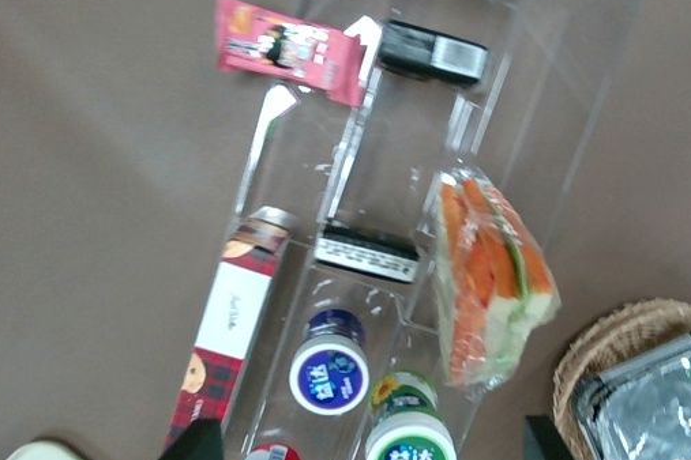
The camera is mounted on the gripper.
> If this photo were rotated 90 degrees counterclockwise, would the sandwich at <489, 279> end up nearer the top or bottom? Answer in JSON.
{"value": "top"}
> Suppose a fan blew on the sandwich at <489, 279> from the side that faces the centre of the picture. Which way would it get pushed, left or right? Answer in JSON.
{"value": "right"}
